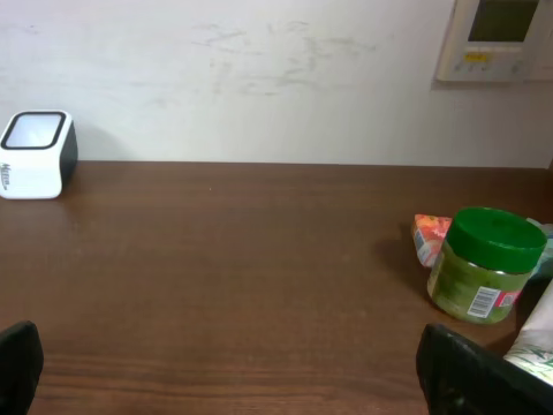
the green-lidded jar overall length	102 mm
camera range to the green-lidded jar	284 mm
